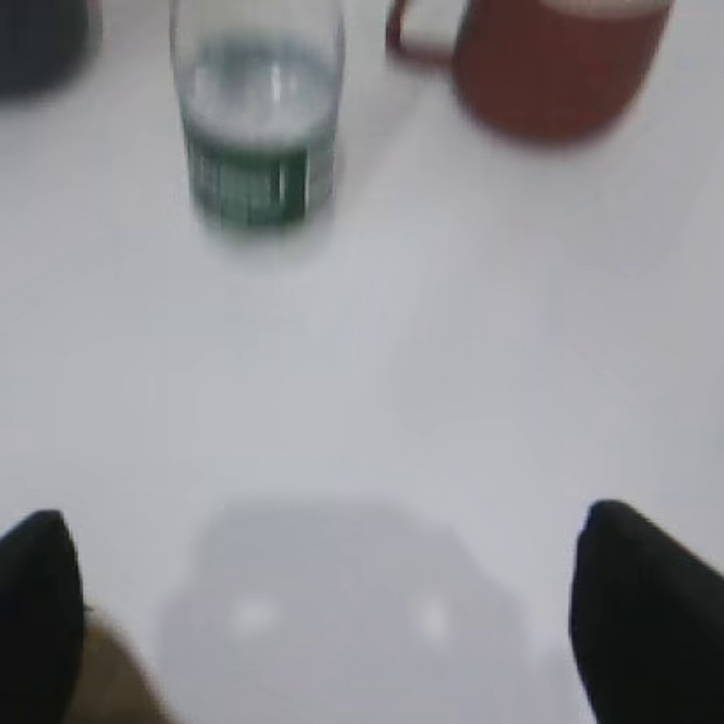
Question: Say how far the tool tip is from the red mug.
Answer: About 27.8 cm.

